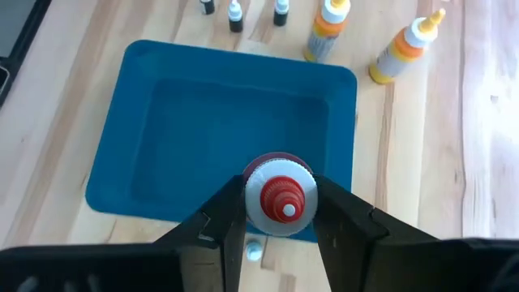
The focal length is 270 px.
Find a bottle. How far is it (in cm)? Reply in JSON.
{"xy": [404, 51], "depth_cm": 29.3}
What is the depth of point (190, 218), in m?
0.069
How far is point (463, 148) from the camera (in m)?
0.338
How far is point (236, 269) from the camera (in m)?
0.080
